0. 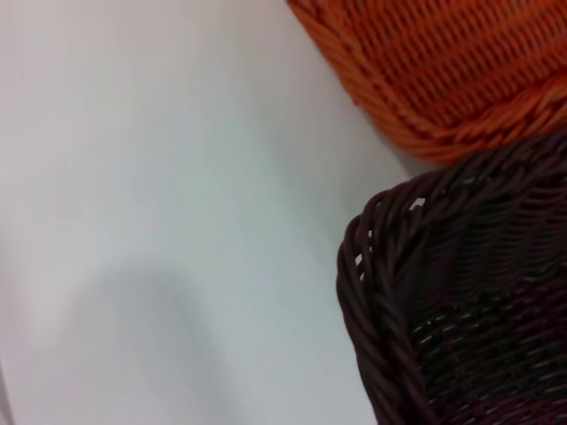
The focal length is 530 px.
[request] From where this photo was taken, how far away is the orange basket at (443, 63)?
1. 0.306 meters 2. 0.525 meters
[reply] 1.
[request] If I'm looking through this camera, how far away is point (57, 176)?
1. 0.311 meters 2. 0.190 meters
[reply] 1.
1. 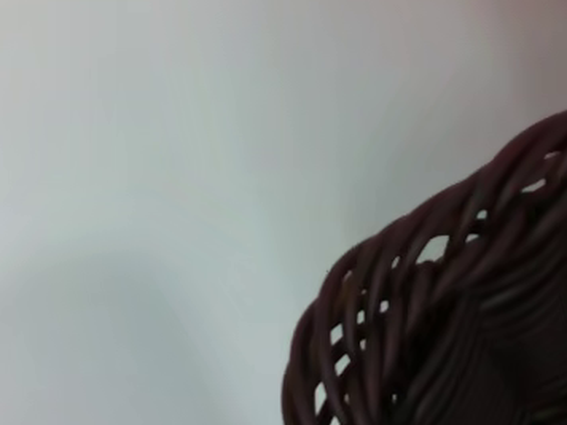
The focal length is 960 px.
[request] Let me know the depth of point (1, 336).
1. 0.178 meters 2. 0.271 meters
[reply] 2.
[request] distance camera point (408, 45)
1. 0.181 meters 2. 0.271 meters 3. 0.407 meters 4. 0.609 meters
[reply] 2.
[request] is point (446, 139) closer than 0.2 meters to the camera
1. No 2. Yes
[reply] 1.
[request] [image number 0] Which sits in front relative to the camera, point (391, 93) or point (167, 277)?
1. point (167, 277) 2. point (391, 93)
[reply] 2.
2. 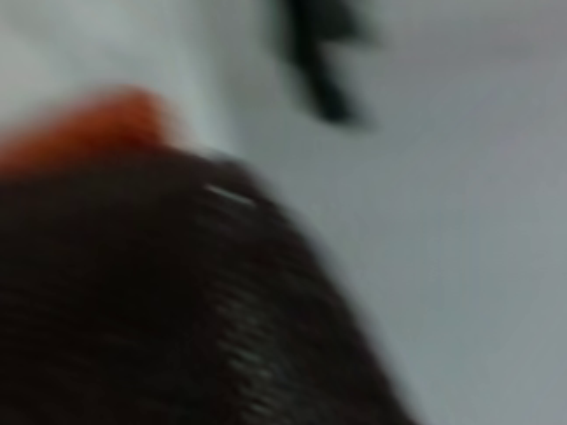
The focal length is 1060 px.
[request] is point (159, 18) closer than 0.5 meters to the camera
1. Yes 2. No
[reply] 2.
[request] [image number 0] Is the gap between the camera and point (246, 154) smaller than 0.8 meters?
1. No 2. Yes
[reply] 2.
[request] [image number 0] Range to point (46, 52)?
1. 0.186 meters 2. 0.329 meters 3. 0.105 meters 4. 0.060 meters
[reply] 2.
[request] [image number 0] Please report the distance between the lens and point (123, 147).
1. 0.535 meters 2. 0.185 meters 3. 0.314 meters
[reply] 3.
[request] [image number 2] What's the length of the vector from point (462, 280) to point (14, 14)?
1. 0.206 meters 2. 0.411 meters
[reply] 2.
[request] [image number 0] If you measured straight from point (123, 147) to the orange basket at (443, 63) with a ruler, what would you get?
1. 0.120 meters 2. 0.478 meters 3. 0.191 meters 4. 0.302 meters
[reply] 3.
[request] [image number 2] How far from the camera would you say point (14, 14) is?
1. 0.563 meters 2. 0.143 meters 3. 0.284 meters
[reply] 1.
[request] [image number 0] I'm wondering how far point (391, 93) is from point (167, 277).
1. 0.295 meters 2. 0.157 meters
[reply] 2.
